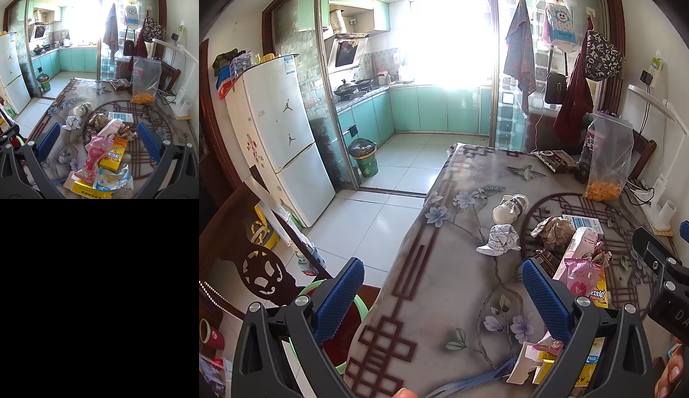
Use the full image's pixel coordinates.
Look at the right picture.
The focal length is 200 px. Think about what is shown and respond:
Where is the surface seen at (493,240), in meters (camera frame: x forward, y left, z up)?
(0.351, -0.092, -0.077)

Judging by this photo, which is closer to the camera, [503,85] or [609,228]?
[609,228]

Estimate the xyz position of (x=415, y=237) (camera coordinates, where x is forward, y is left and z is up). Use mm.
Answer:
(417, 62, -83)

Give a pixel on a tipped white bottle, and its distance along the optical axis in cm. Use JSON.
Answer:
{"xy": [509, 208], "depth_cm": 40.9}

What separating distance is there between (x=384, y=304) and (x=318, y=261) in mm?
473

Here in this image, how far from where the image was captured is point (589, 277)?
0.735 feet

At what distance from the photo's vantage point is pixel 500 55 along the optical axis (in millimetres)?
843

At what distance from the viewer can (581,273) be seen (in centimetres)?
22.8

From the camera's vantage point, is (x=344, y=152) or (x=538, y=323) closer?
(x=538, y=323)

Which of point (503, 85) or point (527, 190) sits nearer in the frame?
point (527, 190)

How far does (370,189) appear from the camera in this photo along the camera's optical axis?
181.3cm

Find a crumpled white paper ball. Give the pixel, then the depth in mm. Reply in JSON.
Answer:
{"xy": [499, 240], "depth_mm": 340}

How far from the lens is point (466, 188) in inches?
21.21

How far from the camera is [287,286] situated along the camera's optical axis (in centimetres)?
45.5

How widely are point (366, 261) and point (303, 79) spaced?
5.303ft

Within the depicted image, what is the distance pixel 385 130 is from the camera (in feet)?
8.450

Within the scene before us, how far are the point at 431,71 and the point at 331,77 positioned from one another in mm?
1484

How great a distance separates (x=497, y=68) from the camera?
89.4 cm

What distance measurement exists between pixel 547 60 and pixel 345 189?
2.013 metres

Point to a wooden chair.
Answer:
(252, 271)
